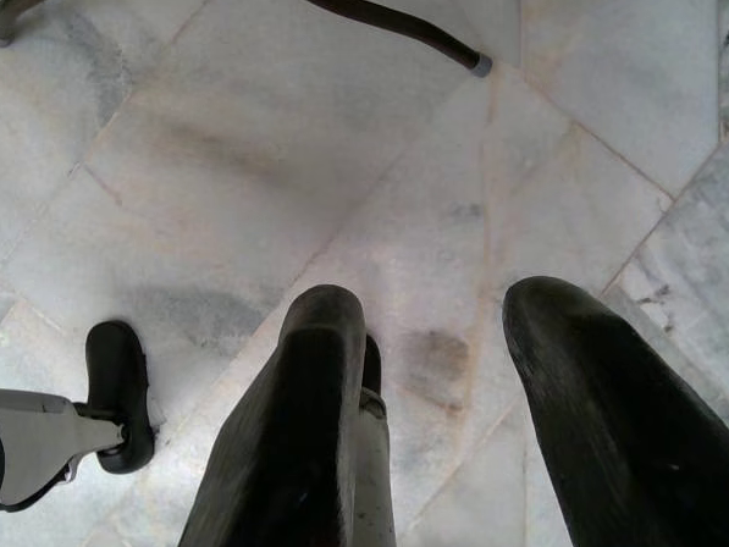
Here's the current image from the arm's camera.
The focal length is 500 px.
Find the real distance, not the image one, between the pale tiled floor at pixel (221, 143) and the surface at (42, 278). Answer in a sentence.
Answer:
Measured point to point, the pale tiled floor at pixel (221, 143) and the surface at (42, 278) are 28.6 centimeters apart.
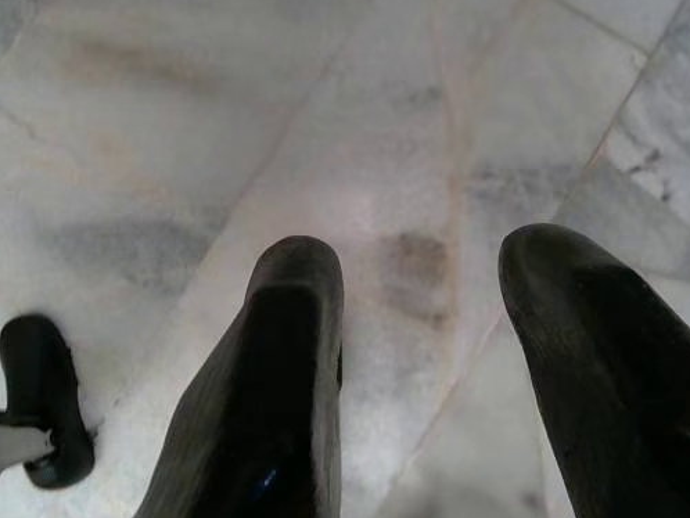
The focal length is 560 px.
Find the real distance, not the image one, between the floor at pixel (187, 82) and the surface at (595, 45). Answer in a sentence.
Answer:
Measured point to point, the floor at pixel (187, 82) and the surface at (595, 45) are 46.2 centimeters apart.
